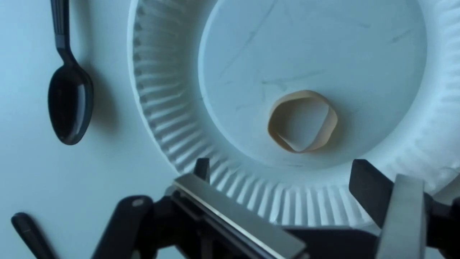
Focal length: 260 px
Query: Were the photo reflected across its vertical midline, where would the white paper plate near (x=157, y=97) end up, left or right?
Result: right
Query: Which image half, left or right, should the arm drop a lid in so it shares a side with the rubber bangs?
Result: right
